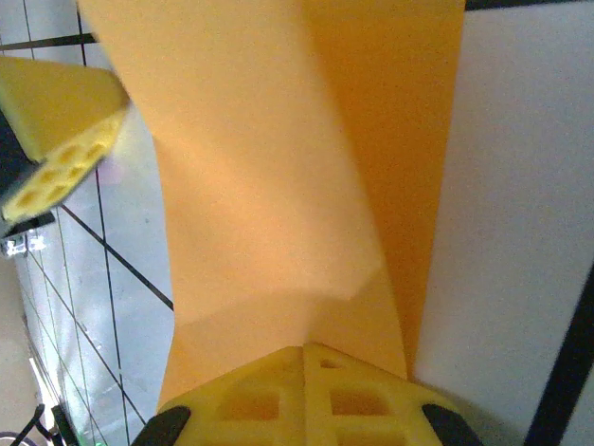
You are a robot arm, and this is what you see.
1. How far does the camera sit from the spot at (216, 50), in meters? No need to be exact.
About 0.09 meters.
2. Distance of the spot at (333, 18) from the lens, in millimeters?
About 66 millimeters.
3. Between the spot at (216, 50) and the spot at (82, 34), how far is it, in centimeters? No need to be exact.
About 10 centimeters.
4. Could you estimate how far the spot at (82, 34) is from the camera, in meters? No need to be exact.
About 0.15 meters.
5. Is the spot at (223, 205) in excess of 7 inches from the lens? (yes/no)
No.
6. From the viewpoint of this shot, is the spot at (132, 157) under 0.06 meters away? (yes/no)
No.
